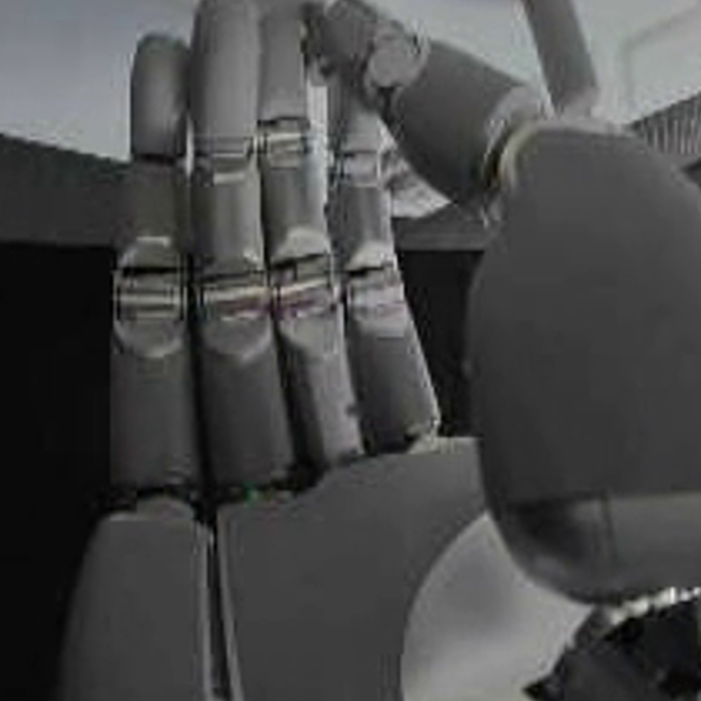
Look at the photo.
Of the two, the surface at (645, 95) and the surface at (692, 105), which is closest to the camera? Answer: surface at (645, 95)
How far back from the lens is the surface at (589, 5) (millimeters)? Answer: 143
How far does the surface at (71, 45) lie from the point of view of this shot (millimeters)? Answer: 119
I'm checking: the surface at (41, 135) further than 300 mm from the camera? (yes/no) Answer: no
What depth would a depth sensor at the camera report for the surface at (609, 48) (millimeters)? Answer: 179
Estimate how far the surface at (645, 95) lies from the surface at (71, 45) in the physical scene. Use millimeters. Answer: 324
